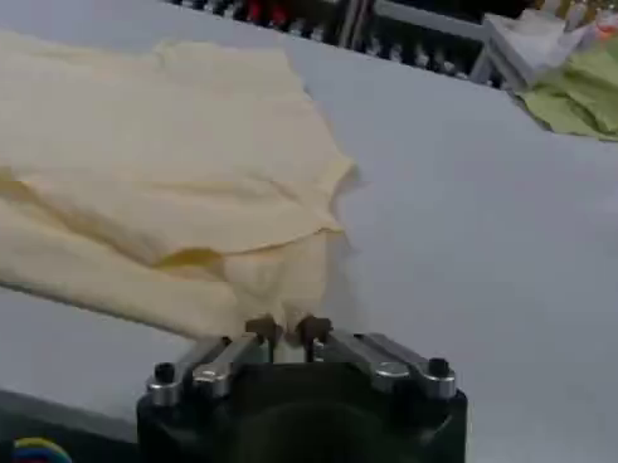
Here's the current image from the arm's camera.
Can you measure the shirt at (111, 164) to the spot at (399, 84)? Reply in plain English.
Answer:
Around 41.8 cm, point to point.
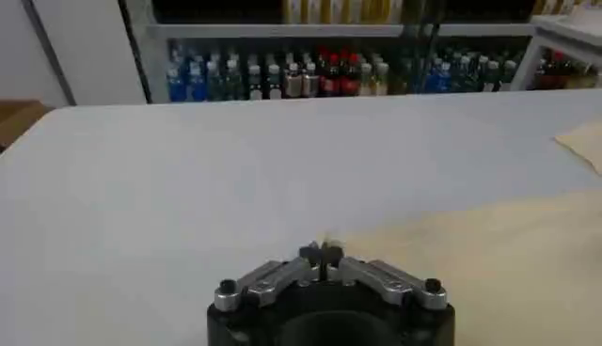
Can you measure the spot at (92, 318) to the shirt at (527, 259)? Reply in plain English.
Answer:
Around 30.5 cm, point to point.
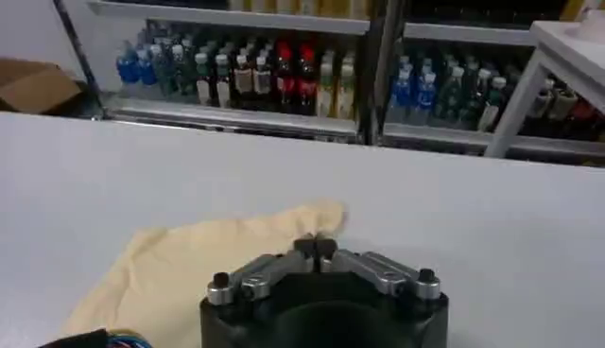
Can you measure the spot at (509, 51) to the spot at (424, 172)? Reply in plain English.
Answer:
Around 93.8 cm, point to point.
